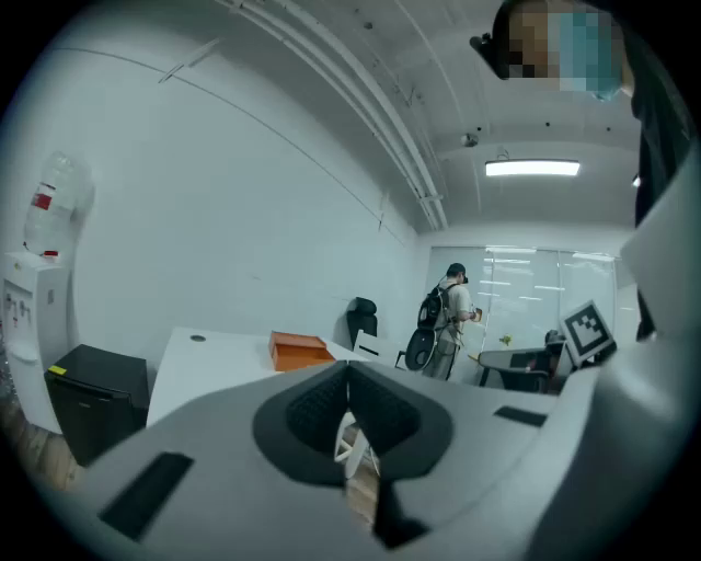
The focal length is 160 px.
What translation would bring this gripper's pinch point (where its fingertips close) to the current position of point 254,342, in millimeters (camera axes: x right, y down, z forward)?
(-468, 247, 603)

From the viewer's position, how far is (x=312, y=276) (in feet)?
4.425

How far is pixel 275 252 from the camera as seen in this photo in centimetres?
109.3

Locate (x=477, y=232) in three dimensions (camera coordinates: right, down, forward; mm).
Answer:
(2248, -845, 2435)

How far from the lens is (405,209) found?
8.572 feet

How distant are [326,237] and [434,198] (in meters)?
1.644

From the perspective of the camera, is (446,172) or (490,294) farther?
(446,172)

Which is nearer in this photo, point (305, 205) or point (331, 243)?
point (305, 205)

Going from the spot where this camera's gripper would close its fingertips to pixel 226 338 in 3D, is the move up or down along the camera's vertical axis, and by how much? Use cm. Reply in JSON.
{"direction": "down", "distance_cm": 21.4}

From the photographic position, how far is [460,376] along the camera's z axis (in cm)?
206.2

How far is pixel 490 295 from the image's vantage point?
215.1 cm

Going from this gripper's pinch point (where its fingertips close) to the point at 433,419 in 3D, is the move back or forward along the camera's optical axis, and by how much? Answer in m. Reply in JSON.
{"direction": "back", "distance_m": 0.061}

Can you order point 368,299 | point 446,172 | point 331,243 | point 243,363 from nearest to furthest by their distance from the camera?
1. point 243,363
2. point 331,243
3. point 368,299
4. point 446,172

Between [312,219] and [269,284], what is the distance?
2.044ft

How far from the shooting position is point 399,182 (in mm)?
2405

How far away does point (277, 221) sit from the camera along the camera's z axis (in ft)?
3.547

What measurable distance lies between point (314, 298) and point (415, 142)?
8.008 ft

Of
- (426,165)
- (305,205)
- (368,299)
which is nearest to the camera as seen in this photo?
(305,205)

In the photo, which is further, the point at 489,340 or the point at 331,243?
the point at 489,340

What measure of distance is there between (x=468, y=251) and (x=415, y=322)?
1.553 m

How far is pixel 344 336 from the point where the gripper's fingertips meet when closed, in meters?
1.669

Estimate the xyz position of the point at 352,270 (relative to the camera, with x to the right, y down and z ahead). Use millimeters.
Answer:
(28, -109, 1698)

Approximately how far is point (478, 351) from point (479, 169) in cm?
284.6

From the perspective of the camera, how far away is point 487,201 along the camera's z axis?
7.818 feet

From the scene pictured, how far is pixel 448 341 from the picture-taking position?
1335mm

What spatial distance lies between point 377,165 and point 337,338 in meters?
2.201

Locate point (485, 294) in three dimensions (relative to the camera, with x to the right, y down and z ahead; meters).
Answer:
(2.173, 0.216, 2.198)
